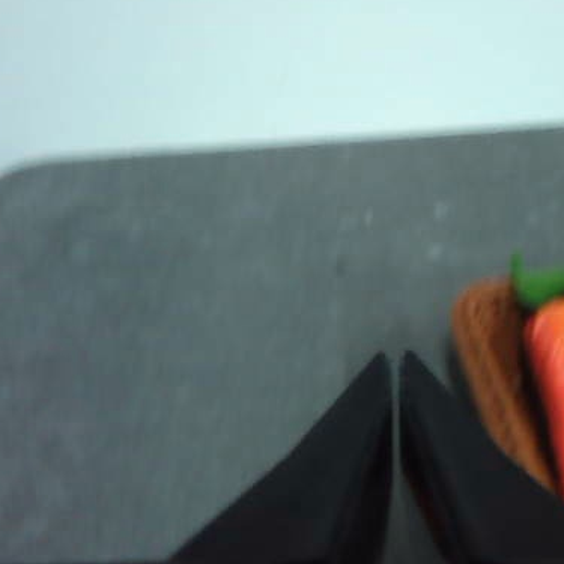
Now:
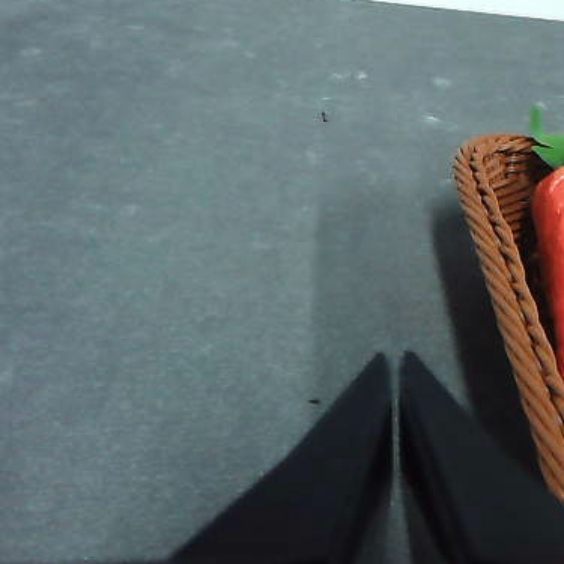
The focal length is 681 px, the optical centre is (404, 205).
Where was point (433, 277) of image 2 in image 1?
hidden
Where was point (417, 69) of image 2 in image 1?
[417, 202]
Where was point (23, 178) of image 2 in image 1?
[92, 376]
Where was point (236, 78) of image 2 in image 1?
[260, 242]
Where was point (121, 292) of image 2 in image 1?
[187, 474]
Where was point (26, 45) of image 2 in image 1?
[76, 243]
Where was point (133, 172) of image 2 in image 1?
[182, 354]
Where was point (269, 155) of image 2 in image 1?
[297, 315]
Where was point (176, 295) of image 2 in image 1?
[233, 469]
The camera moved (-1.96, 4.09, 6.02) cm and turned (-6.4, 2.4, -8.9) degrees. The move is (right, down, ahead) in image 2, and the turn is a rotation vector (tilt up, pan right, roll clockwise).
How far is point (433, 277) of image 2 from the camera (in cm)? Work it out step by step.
Same point in image 1: hidden, so can't triangulate
Depth by eye ≈ 34.6 cm
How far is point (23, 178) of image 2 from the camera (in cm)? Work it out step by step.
Same point in image 1: (92, 376)
Lens distortion: small
Corrected for the turn = (92, 376) rotated by (6.4, -2.4, 8.9) degrees = (46, 248)
Disparity in y = 248 - 178 = 70 px
Pixels from centre = 248 - 205 = 43 px
Depth = (focal length × move down - pixels from centre × move ahead) / disparity = (681 × 4.09 - 43 × 6.02) / 70 = (2785.29 - 258.86) / 70 = 2526.43 / 70 = 36.1 cm
